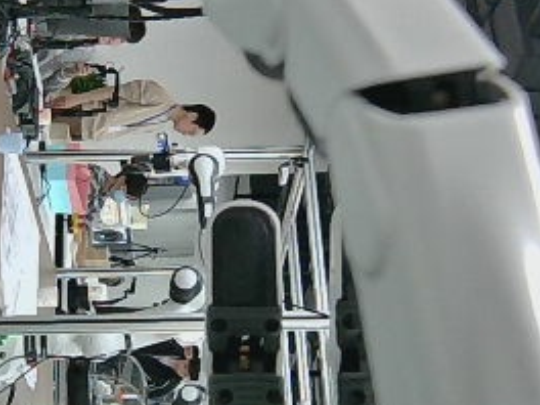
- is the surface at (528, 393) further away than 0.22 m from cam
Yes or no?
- no
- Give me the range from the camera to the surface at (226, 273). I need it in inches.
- 9.0 in
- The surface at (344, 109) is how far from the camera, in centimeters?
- 11.7 cm
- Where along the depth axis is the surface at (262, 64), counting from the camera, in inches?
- 5.7 in
